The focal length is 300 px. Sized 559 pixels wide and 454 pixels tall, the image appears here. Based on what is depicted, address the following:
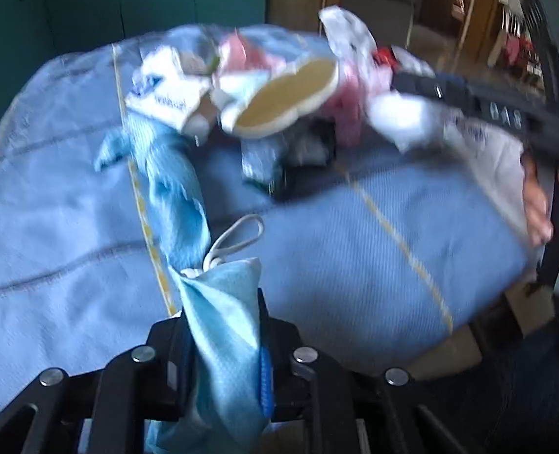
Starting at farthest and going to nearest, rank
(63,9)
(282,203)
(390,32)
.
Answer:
(390,32)
(63,9)
(282,203)

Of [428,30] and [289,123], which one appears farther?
[428,30]

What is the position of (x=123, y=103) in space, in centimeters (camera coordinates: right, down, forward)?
(-16.6, -13.8, 27.8)

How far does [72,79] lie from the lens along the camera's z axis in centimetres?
30.6

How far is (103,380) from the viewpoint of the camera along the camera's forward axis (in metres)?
0.058

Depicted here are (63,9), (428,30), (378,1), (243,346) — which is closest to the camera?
(243,346)

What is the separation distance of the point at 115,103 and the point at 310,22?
128.7 centimetres

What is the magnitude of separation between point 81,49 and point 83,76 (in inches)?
57.37

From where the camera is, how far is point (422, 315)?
0.174 metres

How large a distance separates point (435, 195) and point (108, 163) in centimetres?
28.4

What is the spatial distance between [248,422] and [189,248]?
10.9 centimetres

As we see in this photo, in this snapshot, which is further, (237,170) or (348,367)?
(237,170)

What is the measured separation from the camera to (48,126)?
244 mm

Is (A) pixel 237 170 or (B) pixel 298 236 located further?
(A) pixel 237 170

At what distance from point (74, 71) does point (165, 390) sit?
0.449 m

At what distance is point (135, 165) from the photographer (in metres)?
0.215

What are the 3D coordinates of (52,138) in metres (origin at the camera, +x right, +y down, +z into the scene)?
(-0.225, -0.092, 0.232)

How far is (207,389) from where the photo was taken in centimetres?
8.1

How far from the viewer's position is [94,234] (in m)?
0.173

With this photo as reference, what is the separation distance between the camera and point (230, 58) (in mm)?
264

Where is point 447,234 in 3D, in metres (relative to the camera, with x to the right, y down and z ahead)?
(0.139, 0.006, 0.219)

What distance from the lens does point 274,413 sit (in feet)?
0.226

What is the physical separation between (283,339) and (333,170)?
176 millimetres
